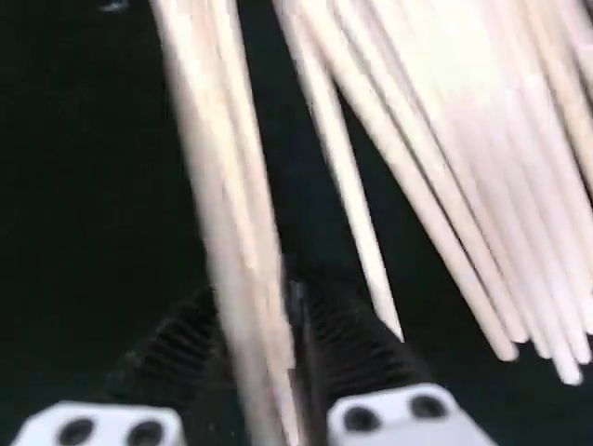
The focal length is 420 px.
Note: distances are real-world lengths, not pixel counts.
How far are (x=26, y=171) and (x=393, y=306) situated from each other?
0.102 metres

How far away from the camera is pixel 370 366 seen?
0.090m

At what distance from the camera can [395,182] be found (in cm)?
11.0

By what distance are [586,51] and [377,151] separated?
5.6cm

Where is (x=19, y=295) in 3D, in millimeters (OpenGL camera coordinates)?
(-74, -19, -112)

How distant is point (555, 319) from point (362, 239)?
0.213ft

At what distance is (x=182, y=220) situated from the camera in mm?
109

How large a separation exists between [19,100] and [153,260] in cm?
4.8

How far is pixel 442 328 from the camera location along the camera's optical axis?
12.7 cm

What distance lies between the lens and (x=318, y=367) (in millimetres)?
90

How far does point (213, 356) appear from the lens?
0.309 ft

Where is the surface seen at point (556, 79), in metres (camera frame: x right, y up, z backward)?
(0.064, 0.036, -0.105)

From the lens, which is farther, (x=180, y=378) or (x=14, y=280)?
(x=14, y=280)

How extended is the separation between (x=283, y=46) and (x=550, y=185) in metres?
0.079

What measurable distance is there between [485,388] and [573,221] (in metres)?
0.059

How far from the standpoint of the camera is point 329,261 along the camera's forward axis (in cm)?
11.7

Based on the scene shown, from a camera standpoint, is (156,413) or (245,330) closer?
(156,413)

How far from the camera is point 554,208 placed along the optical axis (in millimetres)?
116

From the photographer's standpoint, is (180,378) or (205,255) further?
(205,255)

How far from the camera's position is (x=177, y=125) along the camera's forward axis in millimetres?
100

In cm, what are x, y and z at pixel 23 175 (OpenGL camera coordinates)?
(-6.6, 1.2, -10.2)
